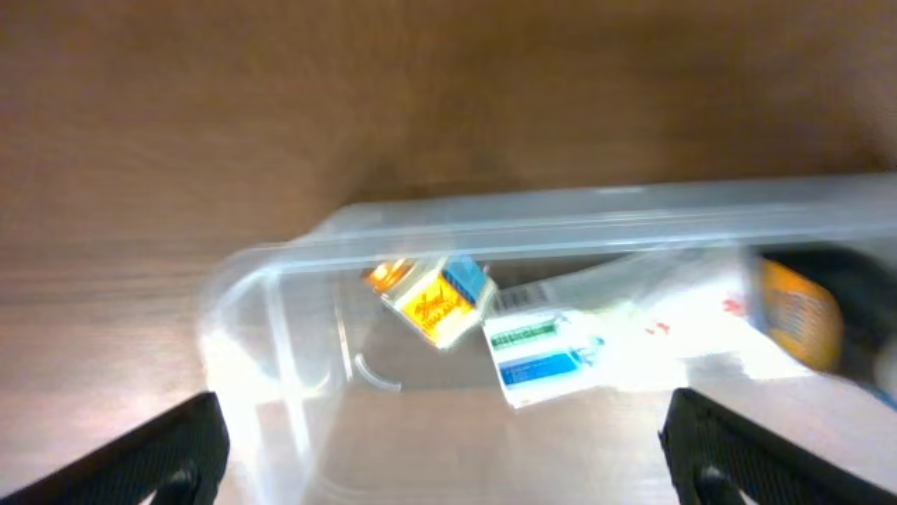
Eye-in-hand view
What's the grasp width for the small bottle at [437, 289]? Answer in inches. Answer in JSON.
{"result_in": 1.5}
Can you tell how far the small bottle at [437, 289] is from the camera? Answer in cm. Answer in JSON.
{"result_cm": 18.4}
